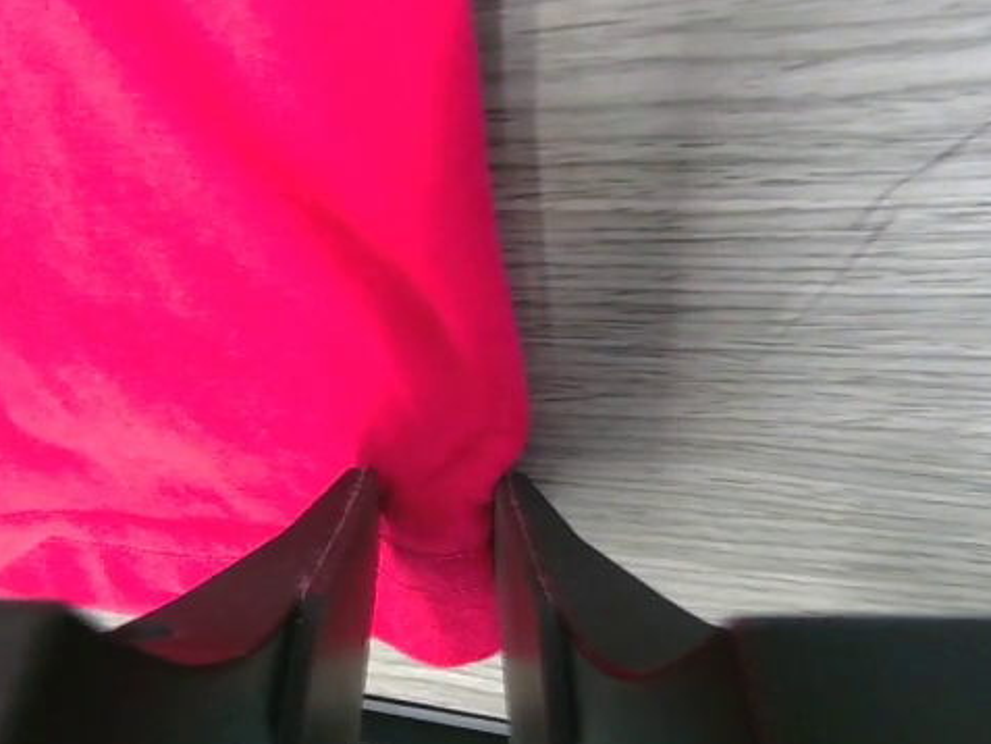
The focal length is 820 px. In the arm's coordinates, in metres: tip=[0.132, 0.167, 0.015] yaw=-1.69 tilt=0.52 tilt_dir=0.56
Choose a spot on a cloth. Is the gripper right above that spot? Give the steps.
Cloth: pixel (142, 252)
Going straight down, the gripper lands at: (432, 489)
Gap right in the picture ≈ -0.054 m
Gap up in the picture ≈ 0.039 m
Picture right, in the arm's axes = (cos(yaw), sin(yaw)) = (cos(-1.69), sin(-1.69)) = (-0.119, -0.993)
Picture up, in the arm's axes = (-sin(yaw), cos(yaw)) = (0.993, -0.119)
Move = gap right × picture right + gap up × picture up = -0.054 × (-0.119, -0.993) + 0.039 × (0.993, -0.119) = (0.045, 0.049) m
New position = tip + move = (0.132, 0.167) + (0.045, 0.049) = (0.177, 0.216) m
Length of the move = √(0.045² + 0.049²) = 0.067 m
Lined up (within 0.02 m)? 0.067 ≥ 0.02, so no
